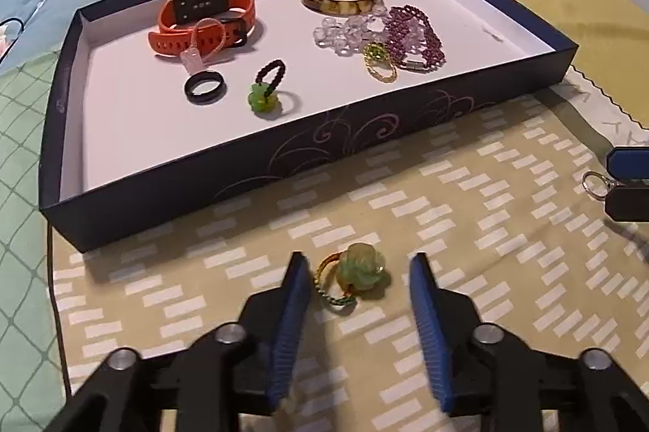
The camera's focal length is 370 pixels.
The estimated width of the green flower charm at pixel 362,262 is 1.6 centimetres.
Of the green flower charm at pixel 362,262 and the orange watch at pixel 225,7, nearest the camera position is the green flower charm.
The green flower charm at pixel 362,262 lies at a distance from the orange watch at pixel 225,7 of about 20.7 centimetres.
